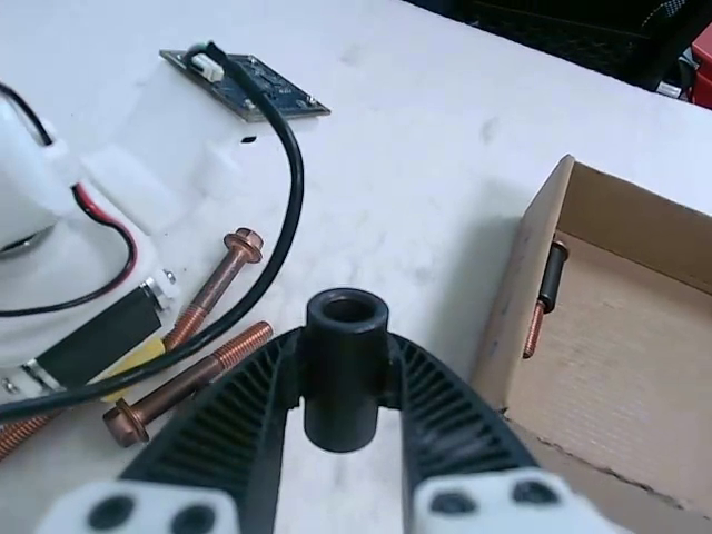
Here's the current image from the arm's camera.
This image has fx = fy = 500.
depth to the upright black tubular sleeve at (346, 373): 0.119 meters
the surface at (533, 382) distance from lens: 0.243 meters
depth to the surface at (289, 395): 0.118 meters
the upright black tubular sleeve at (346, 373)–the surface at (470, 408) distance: 0.032 meters
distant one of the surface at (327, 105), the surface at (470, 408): The surface at (327, 105)
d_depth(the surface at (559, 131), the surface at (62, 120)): 0.067 meters
